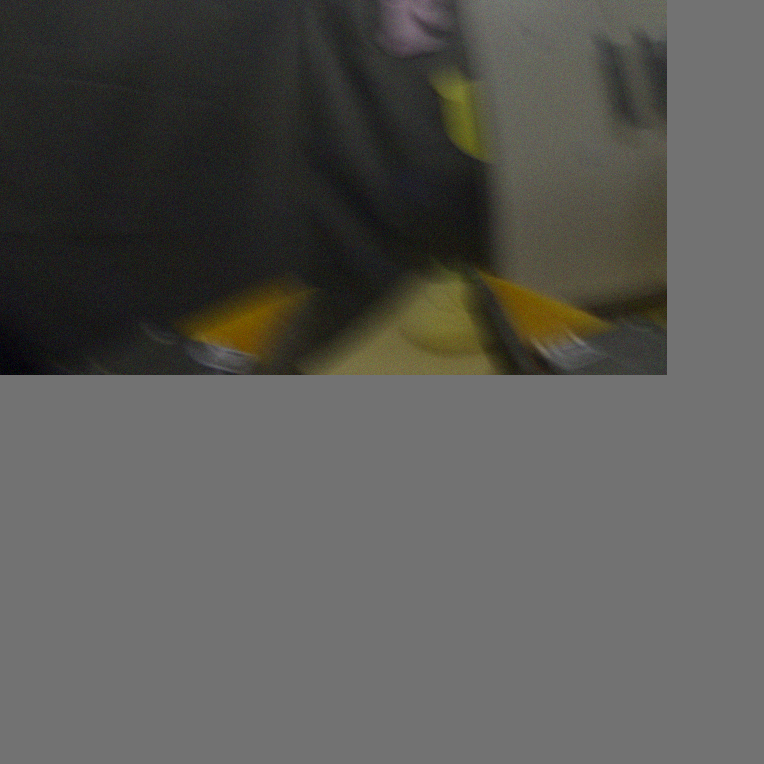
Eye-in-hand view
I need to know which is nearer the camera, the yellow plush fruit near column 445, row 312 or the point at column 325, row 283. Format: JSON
{"result": "yellow plush fruit near column 445, row 312"}
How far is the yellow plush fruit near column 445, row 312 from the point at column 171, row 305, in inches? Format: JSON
{"result_in": 27}
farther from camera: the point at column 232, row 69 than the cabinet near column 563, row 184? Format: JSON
{"result": true}
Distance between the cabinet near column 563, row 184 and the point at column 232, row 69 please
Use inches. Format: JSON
{"result_in": 38}
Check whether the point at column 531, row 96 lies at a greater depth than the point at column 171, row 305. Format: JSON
{"result": false}
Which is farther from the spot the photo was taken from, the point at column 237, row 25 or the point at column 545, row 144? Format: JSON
{"result": "point at column 237, row 25"}
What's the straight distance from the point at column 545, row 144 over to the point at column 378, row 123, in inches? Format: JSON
{"result_in": 29}
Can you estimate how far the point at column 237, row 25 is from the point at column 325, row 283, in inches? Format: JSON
{"result_in": 46}
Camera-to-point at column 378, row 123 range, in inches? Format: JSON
{"result_in": 43}
